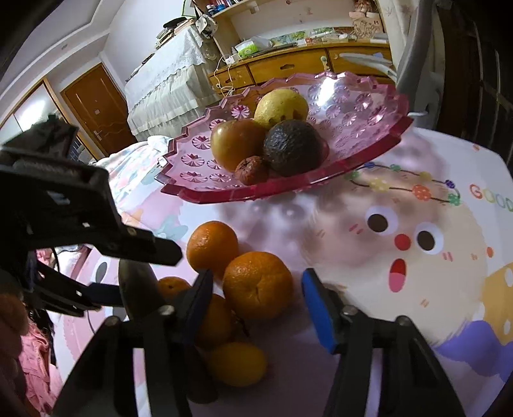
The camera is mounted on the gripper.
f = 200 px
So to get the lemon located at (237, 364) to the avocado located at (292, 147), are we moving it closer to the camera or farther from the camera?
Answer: farther
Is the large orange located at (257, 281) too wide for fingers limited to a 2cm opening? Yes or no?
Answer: yes
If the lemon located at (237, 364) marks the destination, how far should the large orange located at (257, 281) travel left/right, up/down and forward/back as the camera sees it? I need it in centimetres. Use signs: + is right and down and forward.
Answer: -1.1, +4.8, -1.7
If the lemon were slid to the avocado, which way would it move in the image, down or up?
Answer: up
